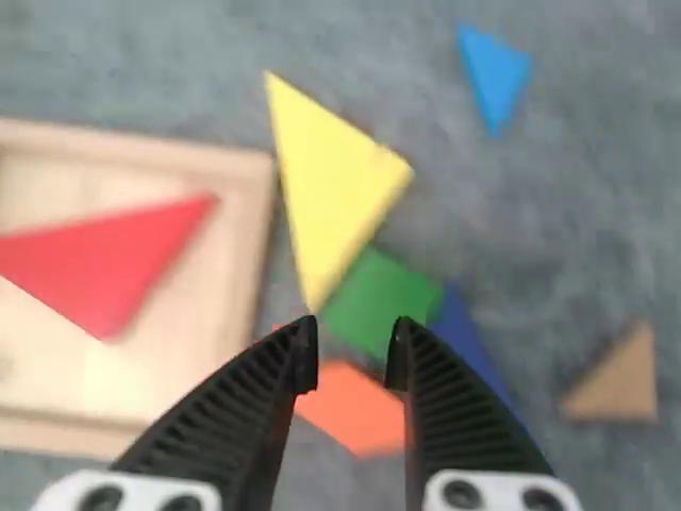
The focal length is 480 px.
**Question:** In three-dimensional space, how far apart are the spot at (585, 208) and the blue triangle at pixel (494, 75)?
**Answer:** Estimated: 6.5 cm.

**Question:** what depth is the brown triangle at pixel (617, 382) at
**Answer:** Estimated at 18.4 cm.

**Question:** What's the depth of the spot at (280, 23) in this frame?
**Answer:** I'd say 20.0 cm.

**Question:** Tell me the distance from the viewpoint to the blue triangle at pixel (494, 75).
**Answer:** The camera is 19.3 cm from the blue triangle at pixel (494, 75).

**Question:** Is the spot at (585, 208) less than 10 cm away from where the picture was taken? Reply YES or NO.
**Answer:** NO

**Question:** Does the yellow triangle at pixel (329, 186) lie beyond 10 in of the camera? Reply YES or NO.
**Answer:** NO

